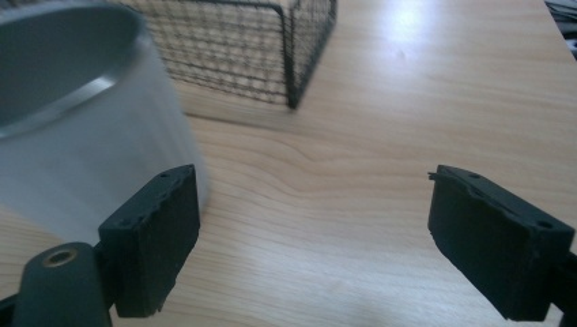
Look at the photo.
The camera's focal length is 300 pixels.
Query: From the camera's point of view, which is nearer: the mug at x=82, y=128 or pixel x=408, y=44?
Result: the mug at x=82, y=128
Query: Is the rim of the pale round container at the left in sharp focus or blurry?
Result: The rim looks blurry.
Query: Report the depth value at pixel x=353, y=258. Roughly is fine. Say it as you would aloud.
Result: six inches
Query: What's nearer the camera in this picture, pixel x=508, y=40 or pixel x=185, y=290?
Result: pixel x=185, y=290
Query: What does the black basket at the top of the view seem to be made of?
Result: It seems to be made of metal wire mesh.
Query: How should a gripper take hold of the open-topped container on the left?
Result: Gently by its sides, keeping it upright
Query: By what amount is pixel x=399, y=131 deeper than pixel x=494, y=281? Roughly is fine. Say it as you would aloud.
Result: six inches
